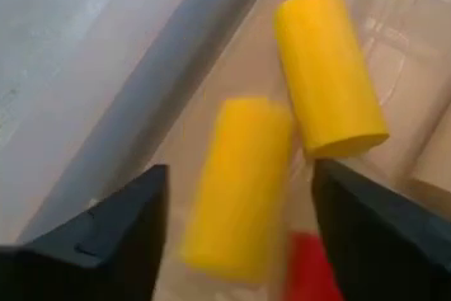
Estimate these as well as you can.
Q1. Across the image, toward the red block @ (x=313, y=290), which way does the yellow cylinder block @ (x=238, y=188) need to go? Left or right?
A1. right

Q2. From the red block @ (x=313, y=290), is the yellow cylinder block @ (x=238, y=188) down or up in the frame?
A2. up

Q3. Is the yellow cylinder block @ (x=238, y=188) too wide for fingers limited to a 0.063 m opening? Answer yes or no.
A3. no

